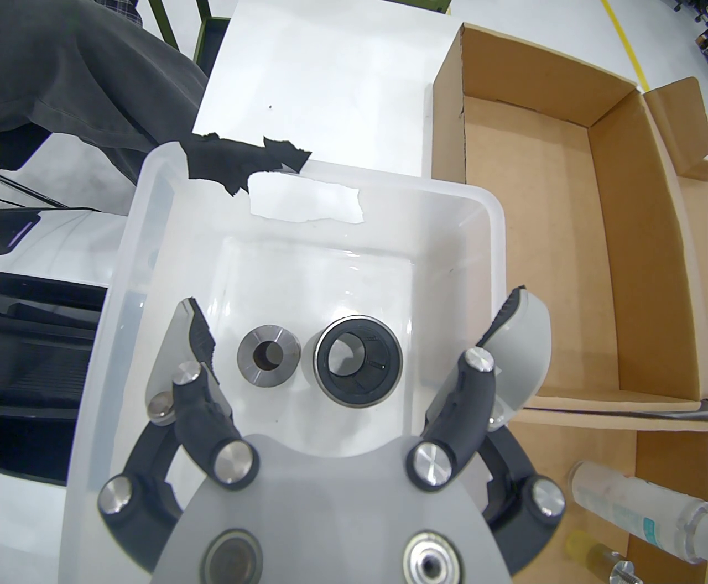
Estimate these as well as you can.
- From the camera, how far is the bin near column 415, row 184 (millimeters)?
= 145
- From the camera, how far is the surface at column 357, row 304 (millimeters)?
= 226
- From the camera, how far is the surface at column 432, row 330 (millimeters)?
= 202
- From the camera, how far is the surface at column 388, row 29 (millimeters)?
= 300
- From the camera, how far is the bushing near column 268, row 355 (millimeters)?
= 169
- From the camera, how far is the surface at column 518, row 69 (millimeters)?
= 249
